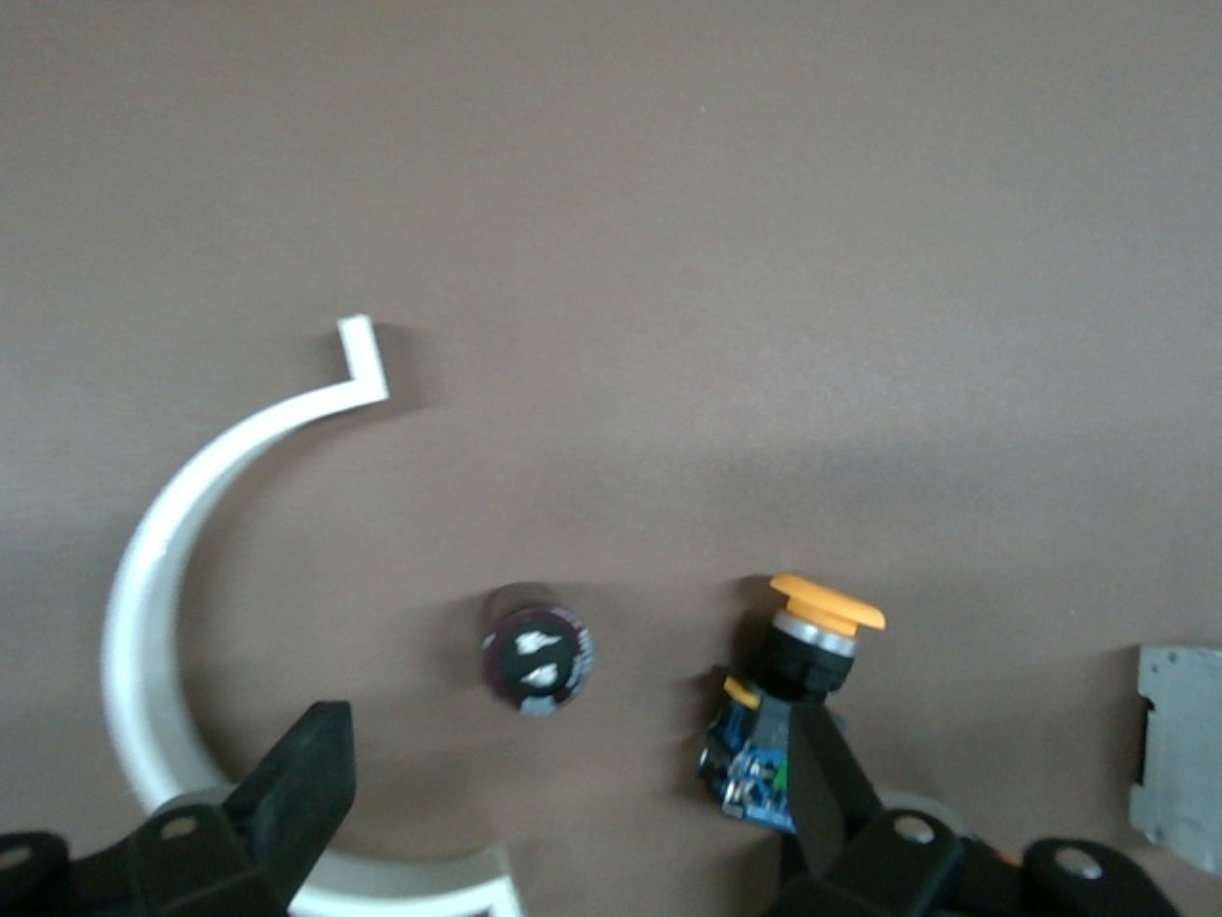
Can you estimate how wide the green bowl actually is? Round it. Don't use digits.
No green bowl visible.
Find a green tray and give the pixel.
No green tray in view.
